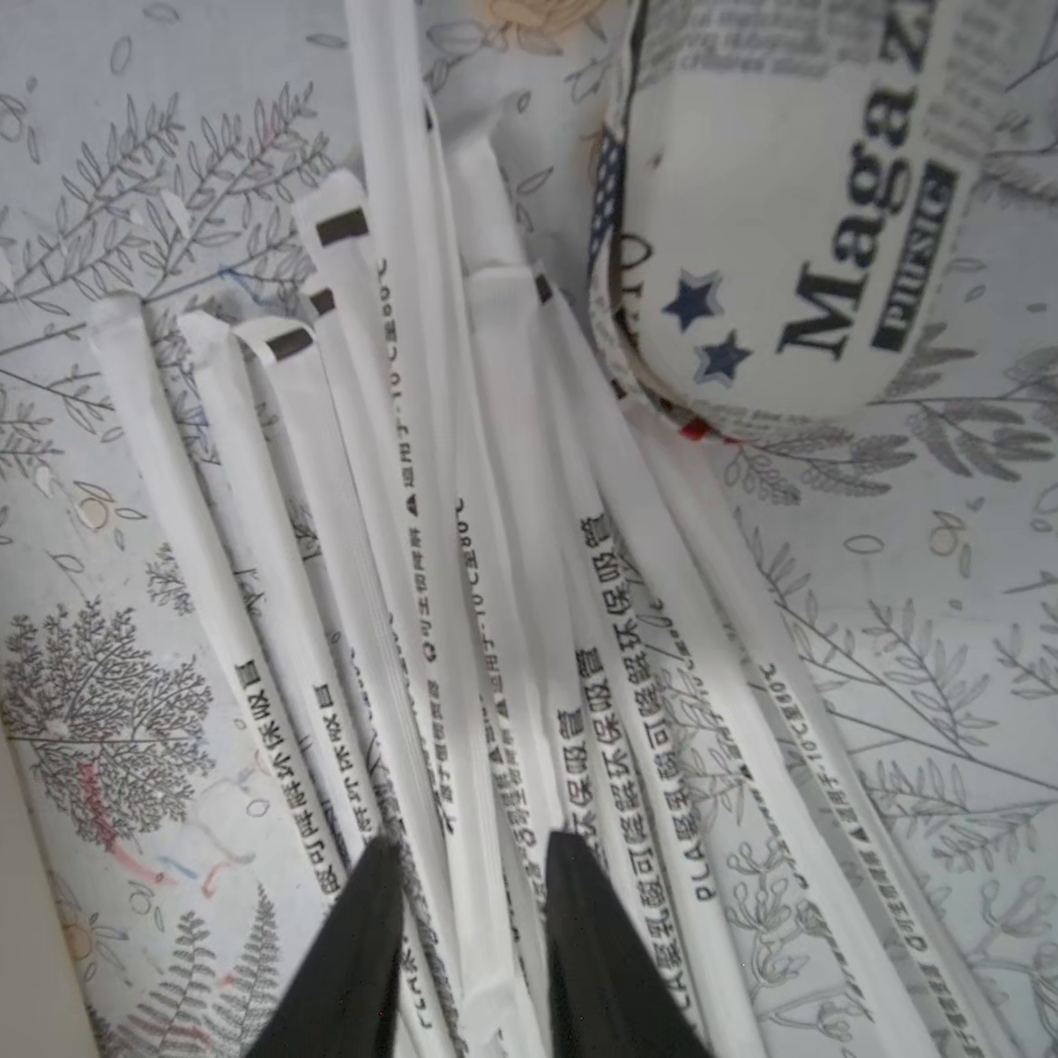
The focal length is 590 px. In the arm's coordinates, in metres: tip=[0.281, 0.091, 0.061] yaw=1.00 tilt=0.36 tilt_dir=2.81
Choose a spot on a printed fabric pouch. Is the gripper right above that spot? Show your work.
Printed fabric pouch: pixel (780, 212)
Where the gripper would land: (491, 756)
Error right in the picture ~ 0.045 m
Error up in the picture ~ 0.097 m
Picture right, in the arm's axes = (cos(yaw), sin(yaw)) = (cos(1.00), sin(1.00)) = (0.540, 0.841)
Picture up, in the arm's axes = (-sin(yaw), cos(yaw)) = (-0.841, 0.540)
Move = error right * picture right + error up * picture up = 0.045 * (0.540, 0.841) + 0.097 * (-0.841, 0.540) = (-0.057, 0.090) m
New position = tip + move = (0.281, 0.091) + (-0.057, 0.090) = (0.224, 0.181) m
Length of the move = sqrt((-0.057)**2 + 0.090**2) = 0.107 m
Lined up (within 0.02 m)? 0.107 >= 0.02, so no
